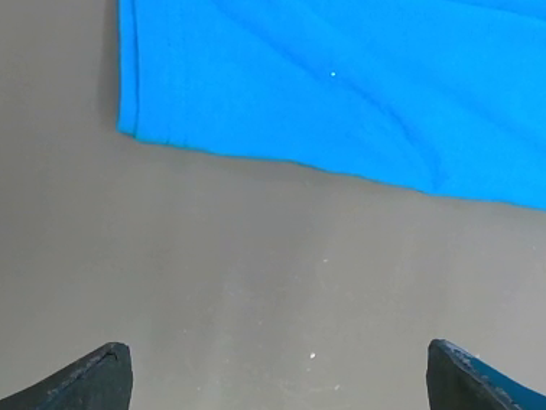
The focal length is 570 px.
left/right shift for the blue cloth at (536, 72) ... 14 centimeters to the right
fingertip advance needed to reach the blue cloth at (536, 72) ... 20 centimeters
